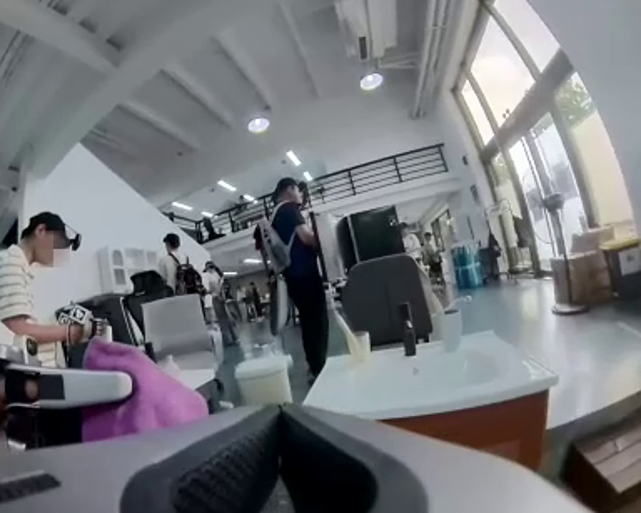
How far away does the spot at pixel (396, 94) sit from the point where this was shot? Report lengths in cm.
645.8 cm.
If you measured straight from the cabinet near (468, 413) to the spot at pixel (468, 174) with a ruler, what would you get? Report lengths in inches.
244.4 in.
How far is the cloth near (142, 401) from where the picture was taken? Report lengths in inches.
5.8 in.
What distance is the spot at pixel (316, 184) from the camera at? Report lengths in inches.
280.4 in.
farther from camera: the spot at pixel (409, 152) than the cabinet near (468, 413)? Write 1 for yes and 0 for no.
1
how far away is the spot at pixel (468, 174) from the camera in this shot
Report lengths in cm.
542.1 cm.
